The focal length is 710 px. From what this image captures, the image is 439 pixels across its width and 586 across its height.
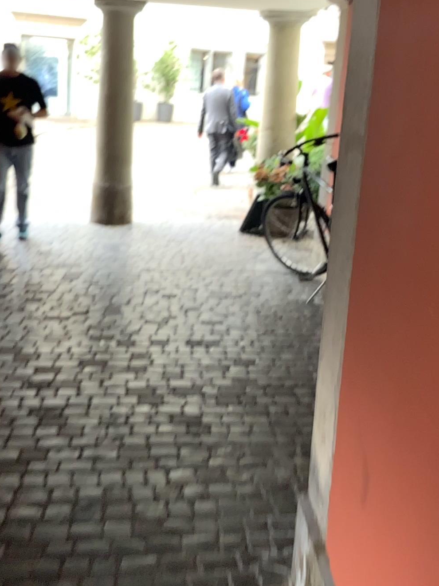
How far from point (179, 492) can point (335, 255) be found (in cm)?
115

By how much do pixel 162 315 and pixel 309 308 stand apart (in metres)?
0.95

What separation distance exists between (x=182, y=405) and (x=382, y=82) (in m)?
2.08

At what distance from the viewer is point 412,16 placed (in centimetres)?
121

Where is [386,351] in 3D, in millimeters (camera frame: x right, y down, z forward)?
(300, 106, 1322)

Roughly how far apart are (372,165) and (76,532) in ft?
4.85

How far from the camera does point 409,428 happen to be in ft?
3.89

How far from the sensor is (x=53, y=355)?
3609mm

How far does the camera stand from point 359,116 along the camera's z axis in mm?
1583

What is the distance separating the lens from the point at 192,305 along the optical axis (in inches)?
178

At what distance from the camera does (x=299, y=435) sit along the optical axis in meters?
2.96

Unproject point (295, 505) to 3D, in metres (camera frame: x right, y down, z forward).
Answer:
(0.22, 0.61, 2.13)

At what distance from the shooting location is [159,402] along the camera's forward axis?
10.5 feet

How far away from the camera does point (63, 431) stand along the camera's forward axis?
2842mm

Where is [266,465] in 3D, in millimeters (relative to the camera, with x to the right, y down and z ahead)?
(171, 638, 2722)

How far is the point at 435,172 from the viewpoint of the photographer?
109 cm
